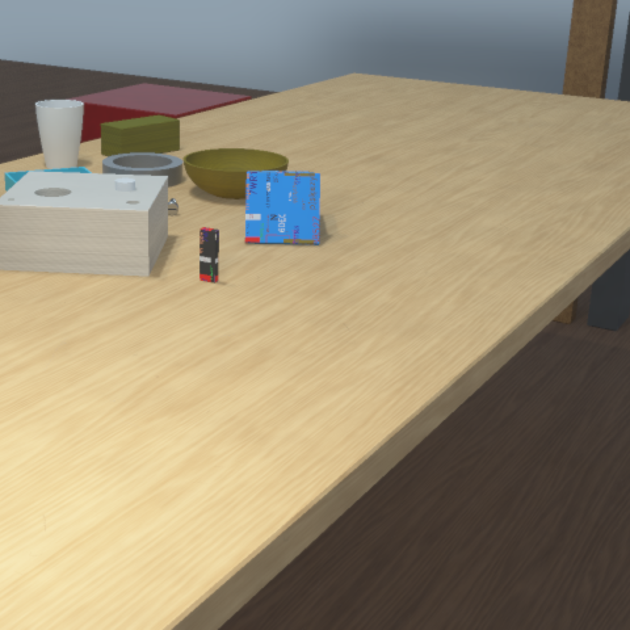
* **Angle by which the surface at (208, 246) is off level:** 90 degrees
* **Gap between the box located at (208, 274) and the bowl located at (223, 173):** 27 centimetres
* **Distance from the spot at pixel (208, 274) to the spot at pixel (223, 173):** 28 centimetres
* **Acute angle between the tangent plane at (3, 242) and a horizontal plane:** 90 degrees
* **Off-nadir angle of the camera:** 70 degrees
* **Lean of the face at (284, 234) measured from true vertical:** 31 degrees
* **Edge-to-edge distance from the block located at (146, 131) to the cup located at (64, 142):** 6 centimetres
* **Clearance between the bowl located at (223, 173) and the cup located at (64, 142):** 17 centimetres
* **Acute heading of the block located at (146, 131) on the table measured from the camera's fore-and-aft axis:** 42 degrees
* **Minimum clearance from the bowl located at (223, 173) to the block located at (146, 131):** 17 centimetres
